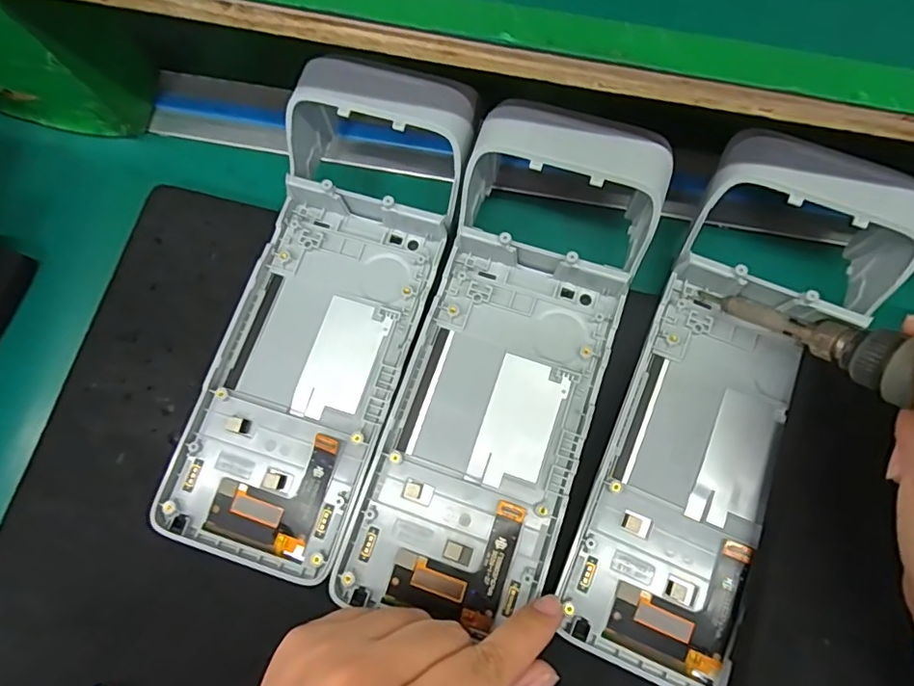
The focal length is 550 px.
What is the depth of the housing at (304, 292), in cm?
22.9
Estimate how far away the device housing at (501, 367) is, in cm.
21.8
